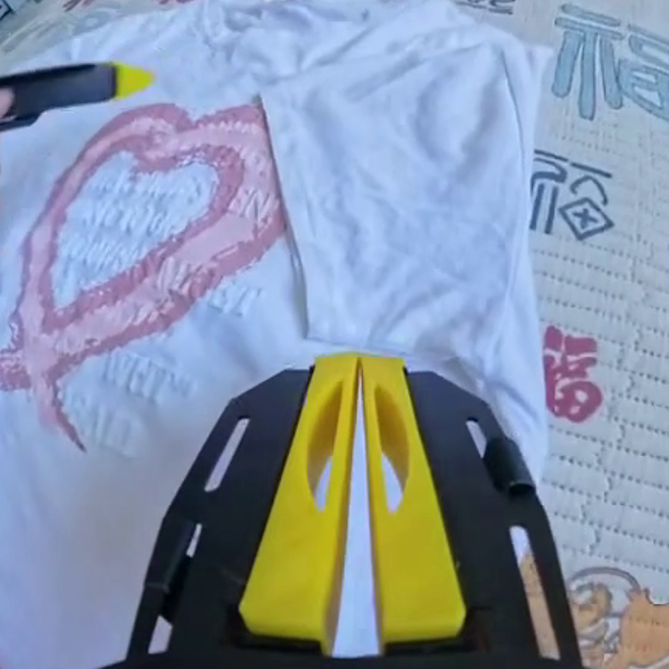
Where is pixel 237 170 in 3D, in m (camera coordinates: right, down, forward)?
(-0.062, -0.104, 0.261)

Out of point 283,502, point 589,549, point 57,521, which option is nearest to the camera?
point 283,502

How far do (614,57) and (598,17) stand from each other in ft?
0.210

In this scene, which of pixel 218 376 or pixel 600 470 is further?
pixel 218 376

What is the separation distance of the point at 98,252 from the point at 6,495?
171 mm

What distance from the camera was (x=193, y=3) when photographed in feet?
1.223

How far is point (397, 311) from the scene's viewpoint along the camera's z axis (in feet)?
0.686

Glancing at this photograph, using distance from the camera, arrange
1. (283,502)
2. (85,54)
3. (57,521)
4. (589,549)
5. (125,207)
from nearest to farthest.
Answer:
(283,502) < (589,549) < (57,521) < (125,207) < (85,54)

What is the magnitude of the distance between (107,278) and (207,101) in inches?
6.04

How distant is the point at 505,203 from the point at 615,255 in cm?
6.6

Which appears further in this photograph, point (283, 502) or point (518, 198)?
point (518, 198)

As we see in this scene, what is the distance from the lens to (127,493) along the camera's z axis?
0.671 feet

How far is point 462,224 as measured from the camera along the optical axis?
219 millimetres

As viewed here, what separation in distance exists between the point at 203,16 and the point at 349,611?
49.7 centimetres

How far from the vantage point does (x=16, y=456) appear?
0.747 ft

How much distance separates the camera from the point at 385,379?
4.20 inches

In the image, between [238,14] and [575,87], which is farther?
[238,14]

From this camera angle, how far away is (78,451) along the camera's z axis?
21.9 cm

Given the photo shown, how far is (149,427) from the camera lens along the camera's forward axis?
0.214m

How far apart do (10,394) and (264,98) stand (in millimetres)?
269

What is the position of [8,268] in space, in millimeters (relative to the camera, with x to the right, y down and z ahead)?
(-257, -56, 285)

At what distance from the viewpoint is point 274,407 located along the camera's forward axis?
0.318 ft

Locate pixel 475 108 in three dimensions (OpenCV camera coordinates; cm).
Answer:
(8.7, -14.3, 24.4)
